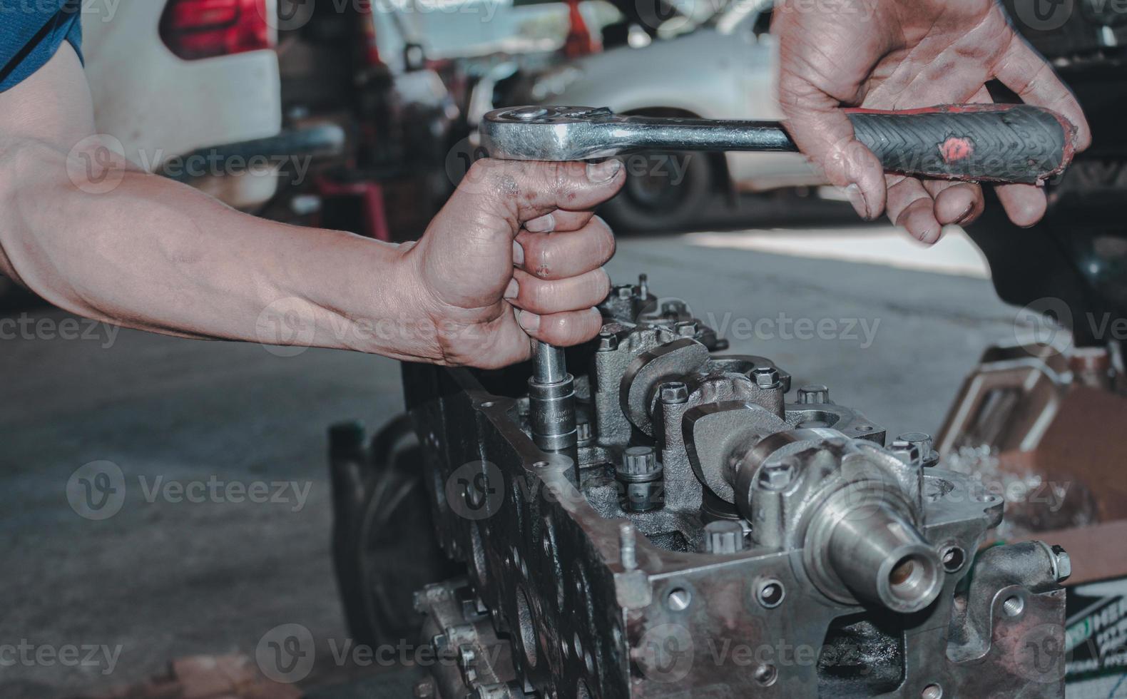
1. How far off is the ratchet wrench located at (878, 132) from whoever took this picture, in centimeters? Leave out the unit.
73.0
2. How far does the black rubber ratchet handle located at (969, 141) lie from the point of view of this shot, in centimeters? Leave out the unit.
72.5
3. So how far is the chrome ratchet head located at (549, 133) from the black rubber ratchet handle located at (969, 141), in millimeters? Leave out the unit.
187
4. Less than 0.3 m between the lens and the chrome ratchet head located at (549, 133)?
nope
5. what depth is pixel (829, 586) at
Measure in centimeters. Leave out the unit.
64.1
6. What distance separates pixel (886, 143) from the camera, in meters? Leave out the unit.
0.731
